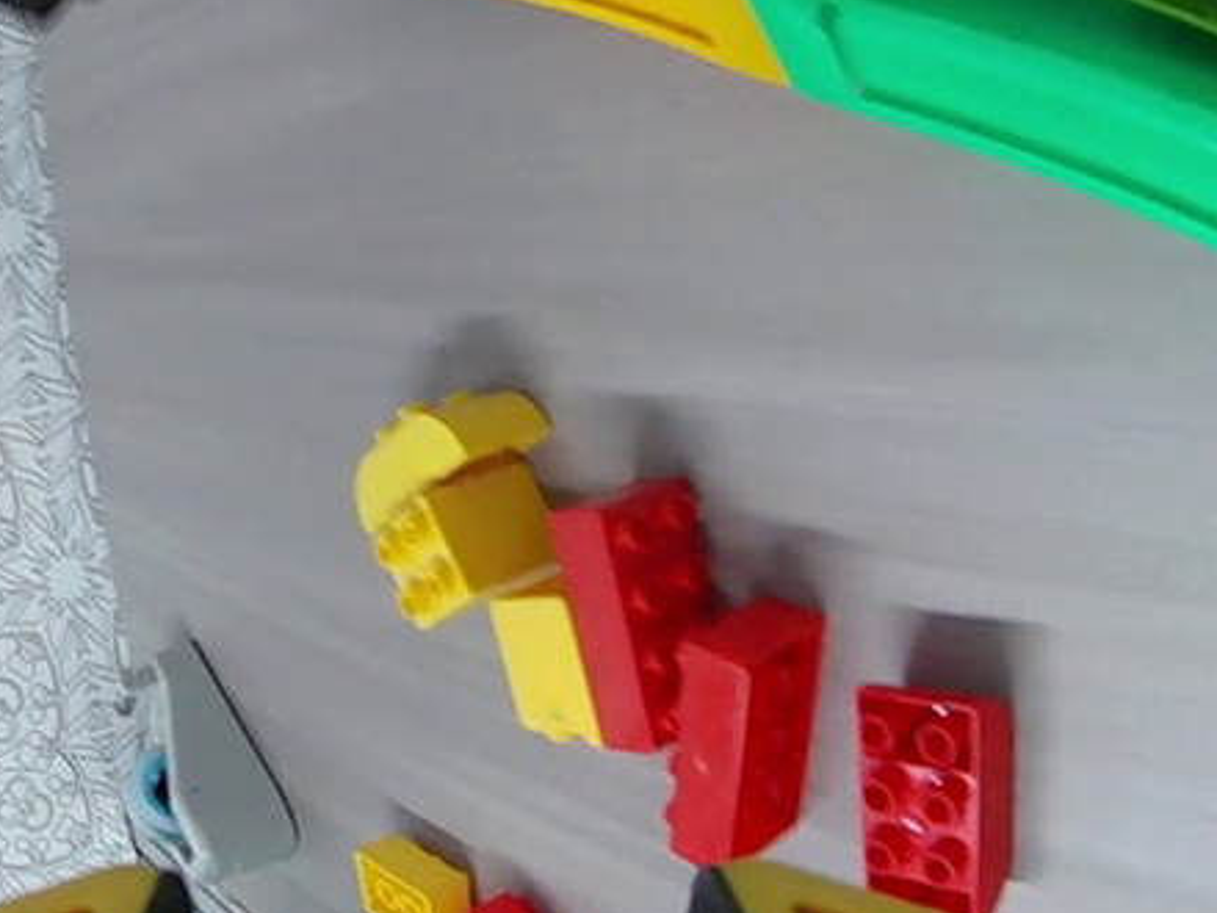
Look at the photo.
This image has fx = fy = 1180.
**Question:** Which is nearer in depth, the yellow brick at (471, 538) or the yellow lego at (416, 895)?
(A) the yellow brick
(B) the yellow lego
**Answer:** A

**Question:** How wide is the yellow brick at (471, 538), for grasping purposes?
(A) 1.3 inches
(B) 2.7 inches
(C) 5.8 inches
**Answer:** A

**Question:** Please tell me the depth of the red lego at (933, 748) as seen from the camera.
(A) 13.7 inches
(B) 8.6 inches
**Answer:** B

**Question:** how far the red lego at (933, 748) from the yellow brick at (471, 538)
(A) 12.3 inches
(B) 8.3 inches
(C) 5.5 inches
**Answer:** C

